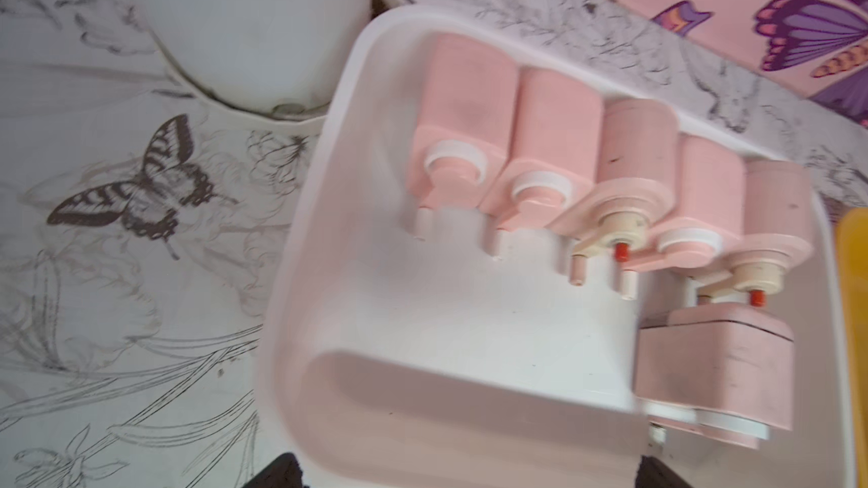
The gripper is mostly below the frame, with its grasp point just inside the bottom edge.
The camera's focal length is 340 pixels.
Relative to the end effector, the pink sharpener located at (713, 365) falls on the right.
In this image, the white tray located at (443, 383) sits on the gripper's left.
To be level with the white tray, the gripper must still advance four inches.
